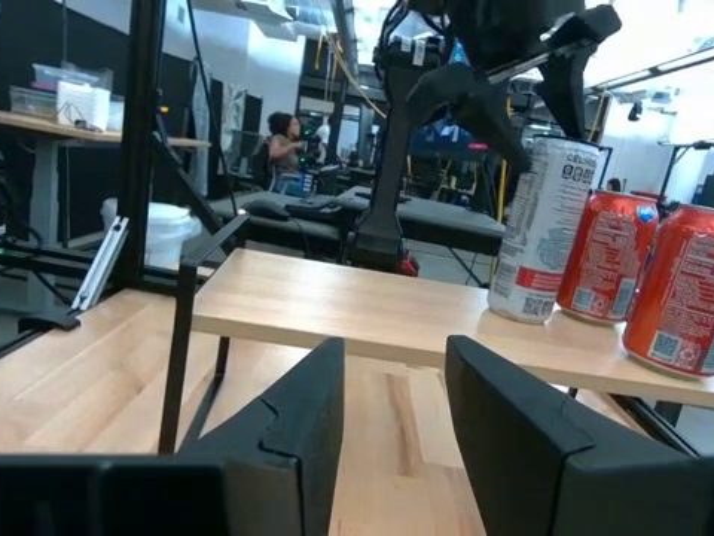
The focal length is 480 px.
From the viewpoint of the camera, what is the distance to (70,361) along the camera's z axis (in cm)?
49.5

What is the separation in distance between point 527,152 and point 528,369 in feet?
0.609

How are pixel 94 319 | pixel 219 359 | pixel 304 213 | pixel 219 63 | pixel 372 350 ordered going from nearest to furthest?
1. pixel 372 350
2. pixel 219 359
3. pixel 94 319
4. pixel 304 213
5. pixel 219 63

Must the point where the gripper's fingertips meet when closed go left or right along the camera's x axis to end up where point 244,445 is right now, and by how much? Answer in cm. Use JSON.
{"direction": "left", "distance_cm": 2.4}

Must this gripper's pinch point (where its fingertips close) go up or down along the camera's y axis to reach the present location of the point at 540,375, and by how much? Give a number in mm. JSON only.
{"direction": "down", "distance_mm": 55}

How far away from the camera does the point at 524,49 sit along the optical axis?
0.395 meters

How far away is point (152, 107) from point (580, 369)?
0.633 m

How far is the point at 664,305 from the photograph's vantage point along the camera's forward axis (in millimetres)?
342

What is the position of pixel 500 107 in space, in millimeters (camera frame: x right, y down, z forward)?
(117, -130, 392)

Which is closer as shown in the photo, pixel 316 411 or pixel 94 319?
pixel 316 411

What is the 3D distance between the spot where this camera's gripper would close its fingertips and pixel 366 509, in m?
0.308

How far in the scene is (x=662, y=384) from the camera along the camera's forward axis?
0.331 m

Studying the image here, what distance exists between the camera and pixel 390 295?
42.0 cm

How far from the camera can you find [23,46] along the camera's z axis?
7.130 feet

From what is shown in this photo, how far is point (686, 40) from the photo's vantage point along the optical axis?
364.8 cm

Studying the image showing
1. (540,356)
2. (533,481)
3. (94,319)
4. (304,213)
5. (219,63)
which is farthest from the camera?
(219,63)

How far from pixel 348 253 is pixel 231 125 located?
12.460 feet

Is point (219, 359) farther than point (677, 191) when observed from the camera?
No

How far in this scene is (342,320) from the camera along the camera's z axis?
339 mm

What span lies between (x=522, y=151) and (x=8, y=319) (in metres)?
2.376

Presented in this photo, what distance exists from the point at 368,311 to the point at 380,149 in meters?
0.384

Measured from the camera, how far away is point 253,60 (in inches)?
165.37

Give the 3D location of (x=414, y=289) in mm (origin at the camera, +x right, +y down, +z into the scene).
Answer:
(54, 20, 459)

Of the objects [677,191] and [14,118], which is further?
[677,191]

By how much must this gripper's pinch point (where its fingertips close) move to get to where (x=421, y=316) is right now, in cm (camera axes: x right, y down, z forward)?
(4.1, 1.9, 27.2)

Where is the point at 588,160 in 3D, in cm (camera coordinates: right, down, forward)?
(18.1, -8.4, 37.6)

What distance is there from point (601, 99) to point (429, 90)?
4.370m
